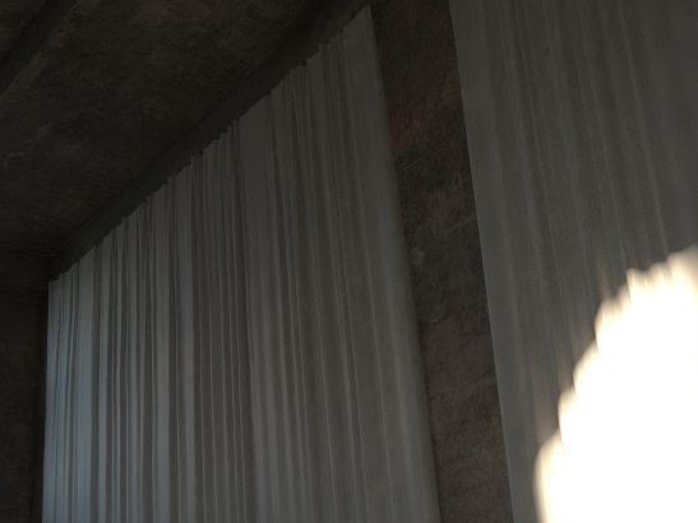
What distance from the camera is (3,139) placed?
14.8 m

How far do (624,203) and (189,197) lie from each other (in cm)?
697

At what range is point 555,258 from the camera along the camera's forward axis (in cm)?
887

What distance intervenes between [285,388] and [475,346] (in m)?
2.58

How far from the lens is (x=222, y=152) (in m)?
13.7

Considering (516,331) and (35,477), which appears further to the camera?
(35,477)

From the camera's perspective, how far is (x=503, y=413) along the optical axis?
893 centimetres

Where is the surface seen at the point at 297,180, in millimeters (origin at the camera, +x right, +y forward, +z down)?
(-548, 12207, -865)

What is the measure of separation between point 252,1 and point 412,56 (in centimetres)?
238

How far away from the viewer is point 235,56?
13.6m

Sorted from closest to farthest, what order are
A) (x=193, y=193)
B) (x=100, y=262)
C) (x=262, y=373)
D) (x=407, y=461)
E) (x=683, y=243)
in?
(x=683, y=243), (x=407, y=461), (x=262, y=373), (x=193, y=193), (x=100, y=262)

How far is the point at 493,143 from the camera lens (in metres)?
9.84

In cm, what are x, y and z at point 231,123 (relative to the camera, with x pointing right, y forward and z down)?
(-145, 1404, -170)

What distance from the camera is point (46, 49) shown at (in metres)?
12.4

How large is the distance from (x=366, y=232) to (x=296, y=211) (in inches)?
52.4

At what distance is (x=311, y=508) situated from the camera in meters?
10.5

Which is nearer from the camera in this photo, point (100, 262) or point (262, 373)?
point (262, 373)

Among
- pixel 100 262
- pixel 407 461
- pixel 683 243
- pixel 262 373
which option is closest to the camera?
pixel 683 243

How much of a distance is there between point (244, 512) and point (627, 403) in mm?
4835

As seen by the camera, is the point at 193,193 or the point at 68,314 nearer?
the point at 193,193

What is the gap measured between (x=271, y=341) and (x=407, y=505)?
2.92 m

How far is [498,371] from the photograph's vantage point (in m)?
9.09

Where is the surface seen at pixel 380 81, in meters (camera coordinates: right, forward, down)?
(0.32, 11.46, -1.81)
